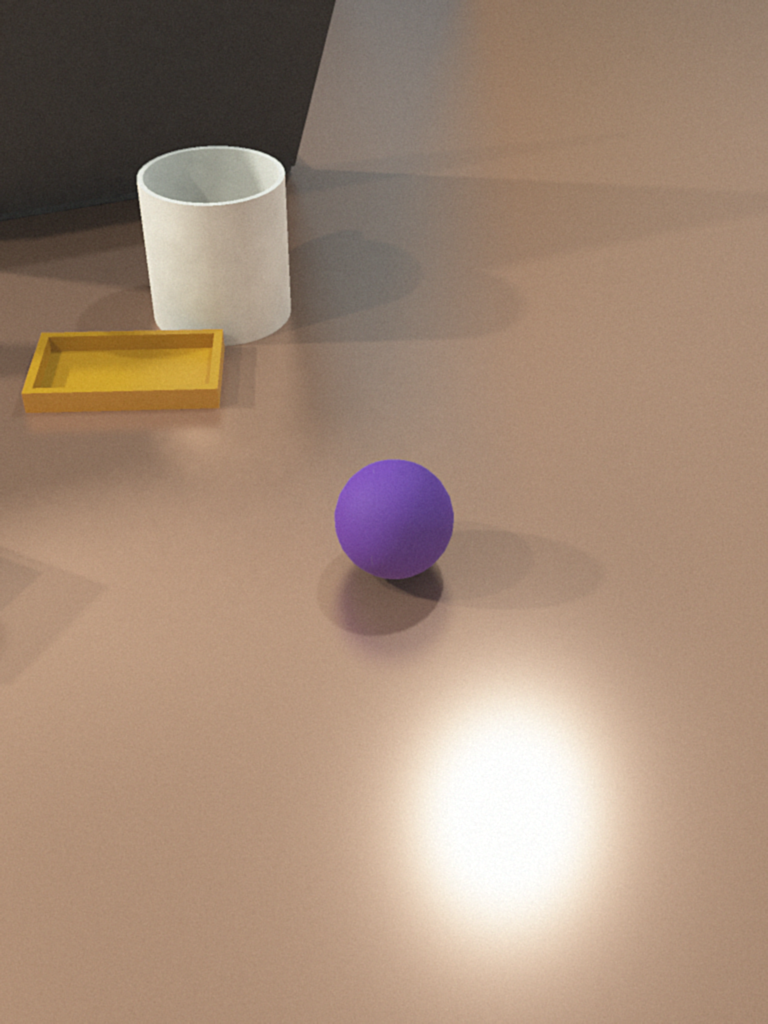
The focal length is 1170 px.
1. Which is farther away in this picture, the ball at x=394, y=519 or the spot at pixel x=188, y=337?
spot at pixel x=188, y=337
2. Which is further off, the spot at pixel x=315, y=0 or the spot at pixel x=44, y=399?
spot at pixel x=315, y=0
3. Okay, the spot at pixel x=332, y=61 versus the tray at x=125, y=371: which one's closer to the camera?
tray at x=125, y=371
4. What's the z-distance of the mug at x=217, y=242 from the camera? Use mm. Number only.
688
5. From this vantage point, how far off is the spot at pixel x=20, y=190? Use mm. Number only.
844
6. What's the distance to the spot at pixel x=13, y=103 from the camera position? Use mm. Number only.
759
